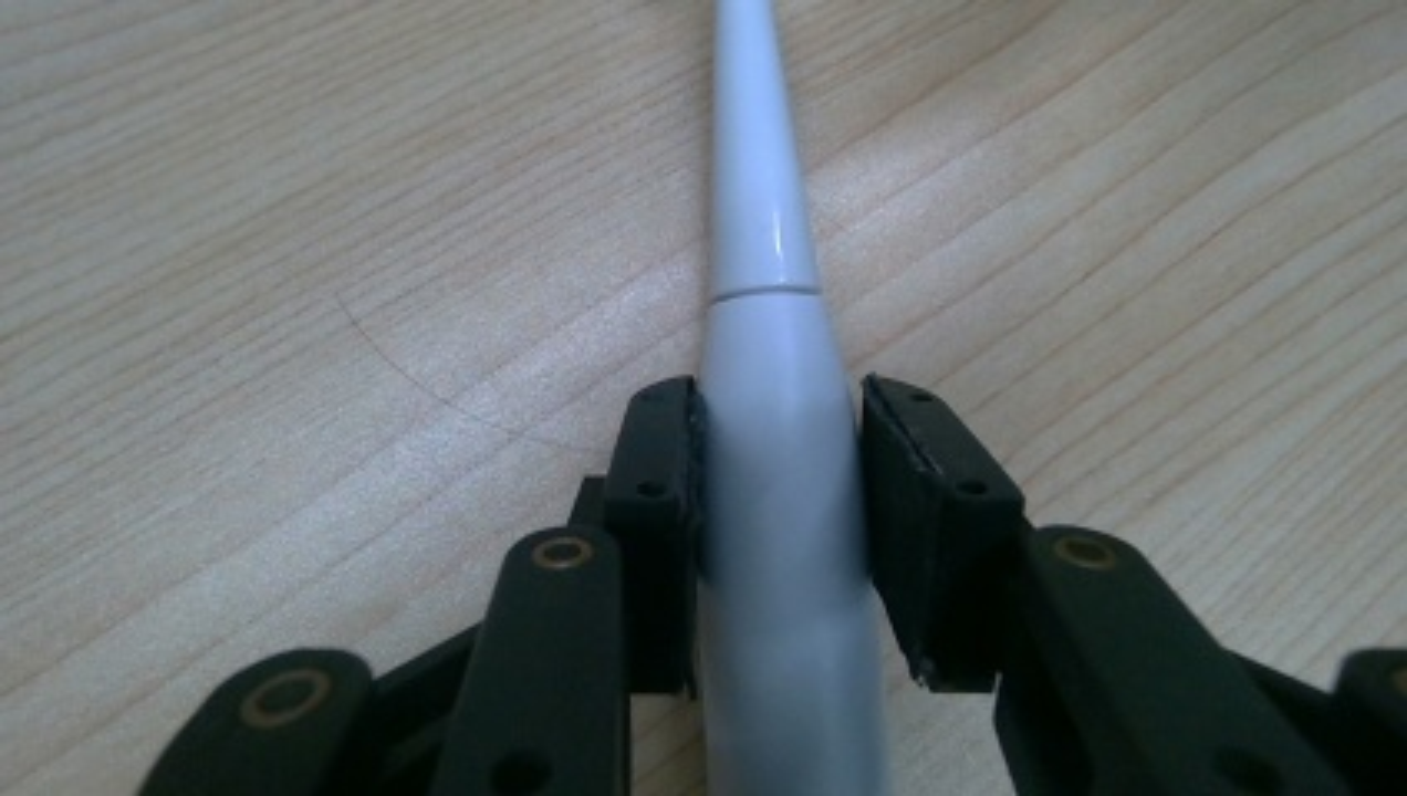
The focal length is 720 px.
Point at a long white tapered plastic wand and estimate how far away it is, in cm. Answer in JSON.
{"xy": [764, 399], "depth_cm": 8.7}
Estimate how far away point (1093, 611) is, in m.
0.062
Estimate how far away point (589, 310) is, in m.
0.113
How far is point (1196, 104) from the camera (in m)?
0.122
